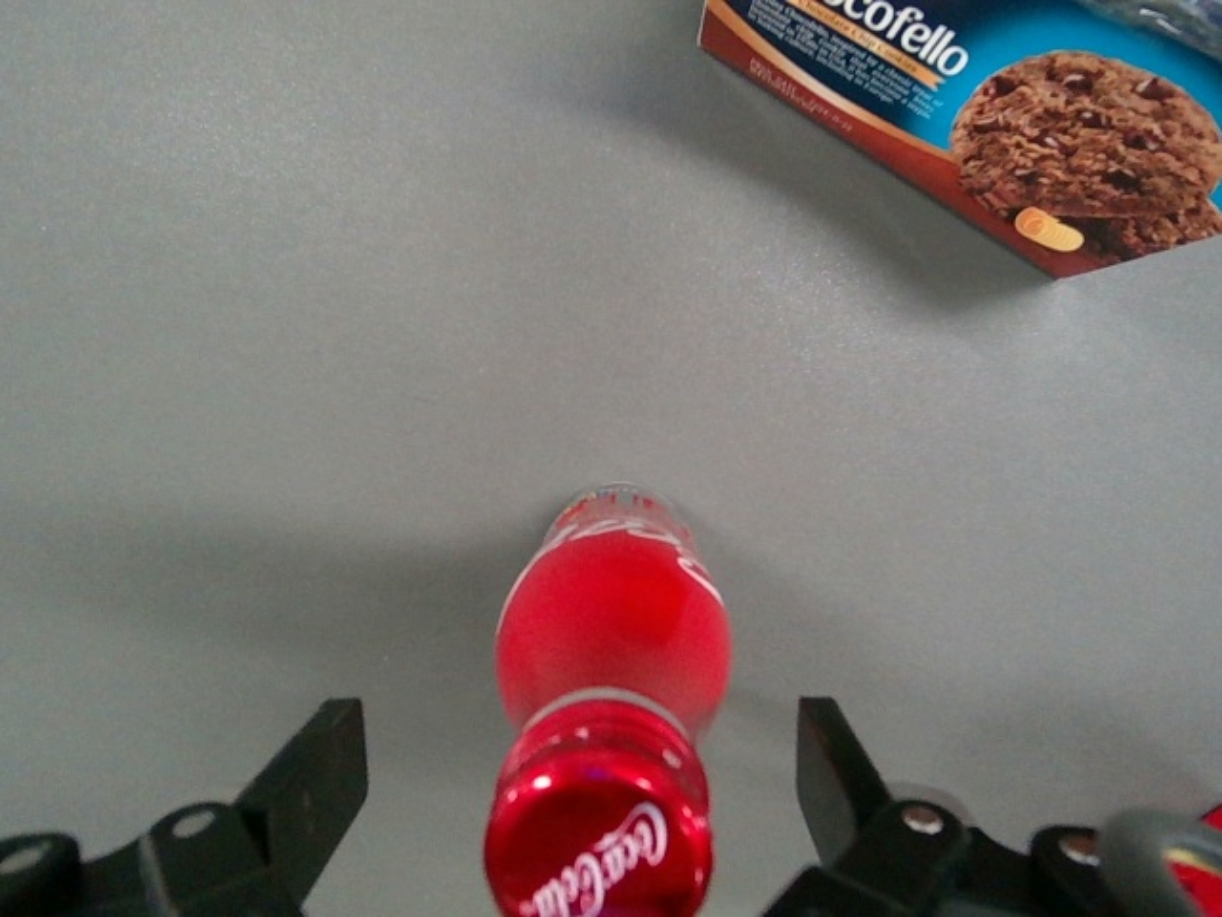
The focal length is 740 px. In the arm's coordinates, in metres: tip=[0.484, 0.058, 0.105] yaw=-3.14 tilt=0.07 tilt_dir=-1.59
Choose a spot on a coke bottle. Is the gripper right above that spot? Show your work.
Coke bottle: pixel (611, 746)
Going straight down, the gripper lands at: (595, 585)
Error right in the picture ≈ 0.009 m
Error up in the picture ≈ 0.021 m, after correcting for the viewing angle (in raw pixels, the point is below the landing spot)
Picture right, in the arm's axes = (cos(yaw), sin(yaw)) = (cos(-3.14), sin(-3.14)) = (-1.000, -0.002)
Picture up, in the arm's axes = (-sin(yaw), cos(yaw)) = (0.002, -1.000)
Move = error right · picture right + error up · picture up = 0.009 · (-1.000, -0.002) + 0.021 · (0.002, -1.000) = (-0.009, -0.021) m
New position = tip + move = (0.484, 0.058) + (-0.009, -0.021) = (0.475, 0.037) m
Length of the move = √((-0.009)² + (-0.021)²) = 0.023 m
Lined up (within 0.02 m)? 0.023 ≥ 0.02, so no
